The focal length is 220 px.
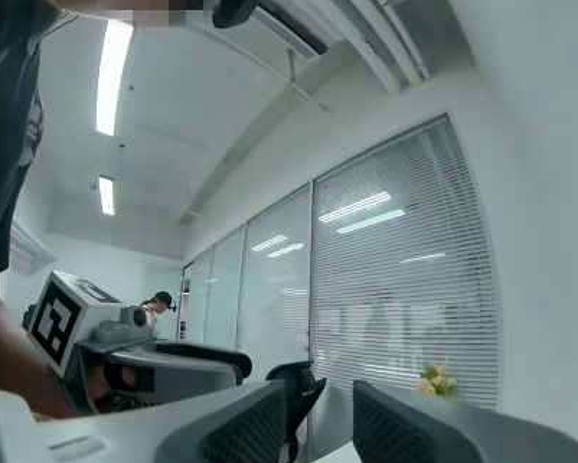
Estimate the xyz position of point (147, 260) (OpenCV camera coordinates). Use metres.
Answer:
(-3.206, 0.545, 4.587)

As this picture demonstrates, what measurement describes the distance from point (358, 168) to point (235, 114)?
171.8 cm

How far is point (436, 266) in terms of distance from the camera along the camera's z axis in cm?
86.3

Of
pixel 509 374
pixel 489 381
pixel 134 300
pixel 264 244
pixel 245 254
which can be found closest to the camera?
pixel 509 374

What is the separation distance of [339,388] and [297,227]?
47.93 inches

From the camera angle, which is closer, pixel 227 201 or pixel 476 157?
pixel 476 157

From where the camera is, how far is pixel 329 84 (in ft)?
6.79

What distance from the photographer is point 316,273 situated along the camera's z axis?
1.46 metres

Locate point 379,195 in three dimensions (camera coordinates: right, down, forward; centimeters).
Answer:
(53.6, -22.9, 124.9)

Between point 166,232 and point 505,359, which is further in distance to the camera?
point 166,232

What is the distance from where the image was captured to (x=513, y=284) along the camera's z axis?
0.56m

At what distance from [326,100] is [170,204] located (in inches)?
146.69

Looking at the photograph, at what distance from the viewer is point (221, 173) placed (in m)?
3.62

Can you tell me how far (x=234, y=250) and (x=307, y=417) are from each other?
6.591 ft

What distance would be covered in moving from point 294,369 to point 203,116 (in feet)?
9.21

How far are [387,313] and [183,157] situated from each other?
11.140ft

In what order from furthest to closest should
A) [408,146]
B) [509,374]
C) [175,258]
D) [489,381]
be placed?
[175,258], [408,146], [489,381], [509,374]

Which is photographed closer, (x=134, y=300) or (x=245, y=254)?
(x=245, y=254)

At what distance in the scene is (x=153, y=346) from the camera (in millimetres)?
183

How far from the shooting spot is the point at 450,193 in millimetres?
907

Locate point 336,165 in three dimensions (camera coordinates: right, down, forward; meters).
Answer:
(0.341, -0.498, 1.595)

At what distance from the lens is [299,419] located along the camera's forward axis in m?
0.95

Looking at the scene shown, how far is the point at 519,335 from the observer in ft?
1.58
